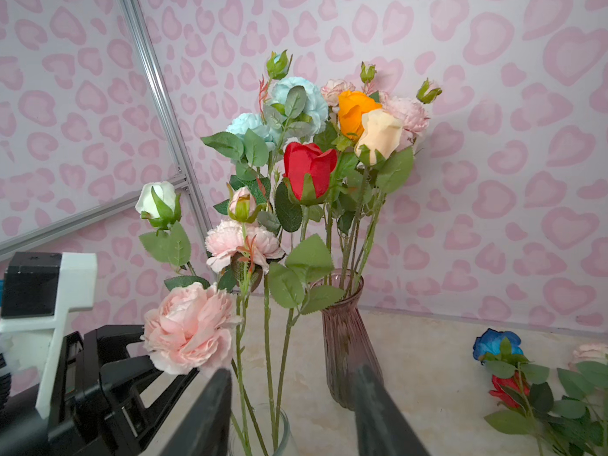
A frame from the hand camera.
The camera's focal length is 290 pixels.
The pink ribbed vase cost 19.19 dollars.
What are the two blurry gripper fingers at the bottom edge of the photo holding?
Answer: Nothing firmly; they are open on either side of some stems
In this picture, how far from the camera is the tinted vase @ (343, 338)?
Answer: 48.5 centimetres
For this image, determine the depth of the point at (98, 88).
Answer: 69.8 centimetres
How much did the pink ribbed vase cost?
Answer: The pink ribbed vase cost 19.19 dollars.
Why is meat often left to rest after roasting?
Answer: Resting lets the juices settle back into the meat, so less runs out when it is cut.
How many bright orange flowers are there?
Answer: Just one
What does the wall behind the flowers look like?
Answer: It is pale pink and covered in a pattern of pink hearts.
